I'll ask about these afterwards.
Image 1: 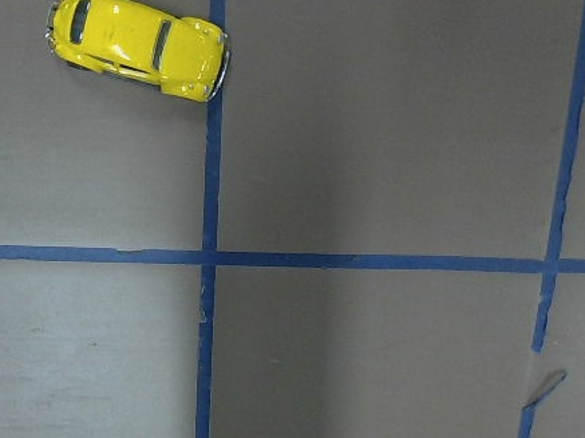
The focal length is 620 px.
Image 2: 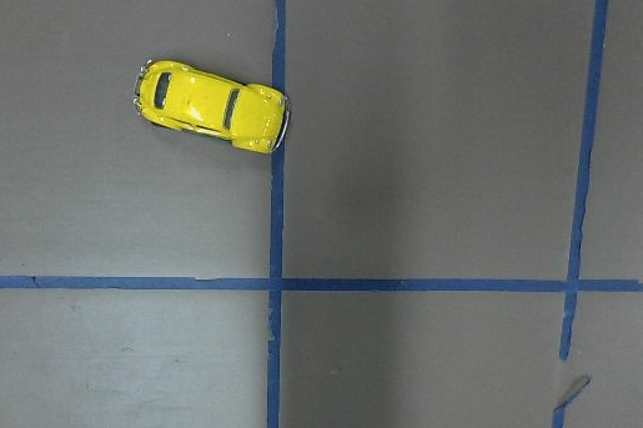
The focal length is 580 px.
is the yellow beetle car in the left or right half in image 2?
Left
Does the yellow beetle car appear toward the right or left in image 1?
Left
